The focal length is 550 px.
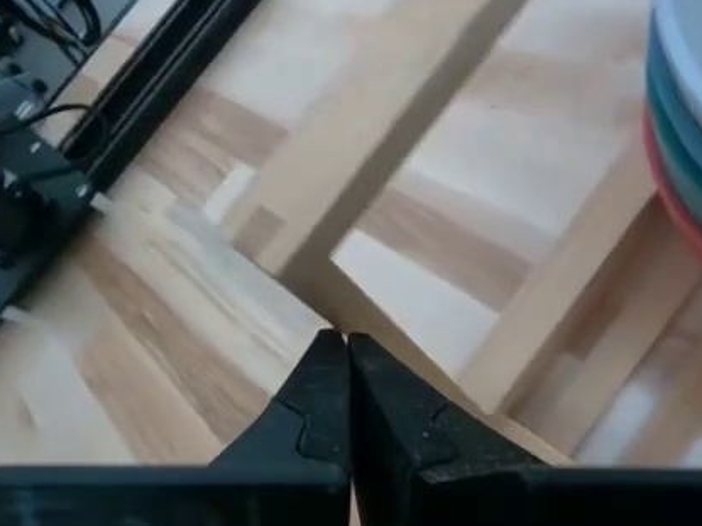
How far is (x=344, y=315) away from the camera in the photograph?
0.107 meters

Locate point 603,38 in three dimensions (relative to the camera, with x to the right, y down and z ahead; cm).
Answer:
(12.6, -11.3, 28.6)

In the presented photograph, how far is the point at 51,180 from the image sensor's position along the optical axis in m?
0.401

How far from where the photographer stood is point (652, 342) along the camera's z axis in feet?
0.710

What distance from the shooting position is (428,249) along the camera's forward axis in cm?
27.5

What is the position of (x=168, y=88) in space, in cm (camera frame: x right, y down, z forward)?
(-14.7, -14.0, 42.5)

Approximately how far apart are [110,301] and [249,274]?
0.379 ft

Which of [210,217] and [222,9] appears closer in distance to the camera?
[210,217]

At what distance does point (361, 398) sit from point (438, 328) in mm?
178

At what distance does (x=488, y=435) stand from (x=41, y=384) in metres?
0.374

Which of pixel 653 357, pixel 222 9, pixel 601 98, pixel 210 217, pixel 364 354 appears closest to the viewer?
pixel 364 354

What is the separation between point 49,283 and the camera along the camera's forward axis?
1.311 feet

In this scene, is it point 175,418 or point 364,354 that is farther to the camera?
point 175,418

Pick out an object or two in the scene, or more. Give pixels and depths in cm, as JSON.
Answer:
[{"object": "shelf", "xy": [398, 132], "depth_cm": 9.5}, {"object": "black frame rail", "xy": [153, 48], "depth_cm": 45.3}]

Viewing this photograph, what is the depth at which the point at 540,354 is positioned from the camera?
0.689ft

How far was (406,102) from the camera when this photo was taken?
0.094 meters

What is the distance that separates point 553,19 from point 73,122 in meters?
0.392

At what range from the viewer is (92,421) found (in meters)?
0.320
